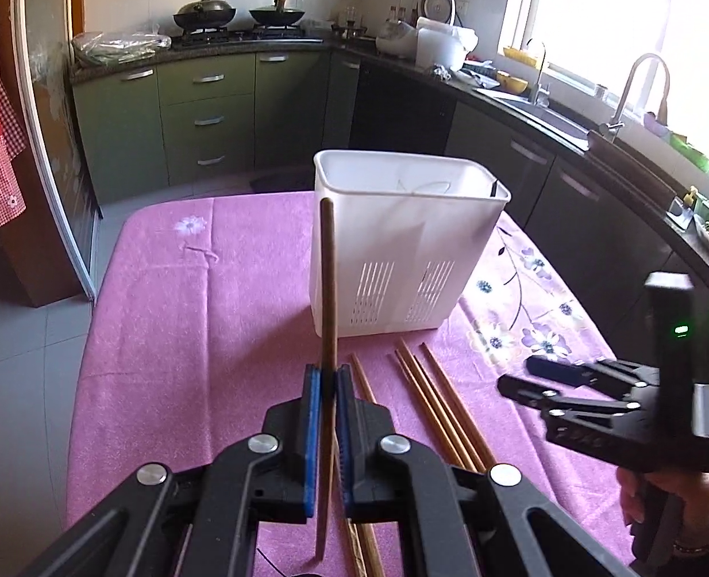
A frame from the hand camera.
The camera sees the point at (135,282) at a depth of 33.3 centimeters.
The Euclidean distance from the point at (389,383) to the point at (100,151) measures 170.9 centimeters.
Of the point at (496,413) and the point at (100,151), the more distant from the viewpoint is the point at (100,151).
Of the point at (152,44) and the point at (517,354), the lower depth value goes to the point at (517,354).
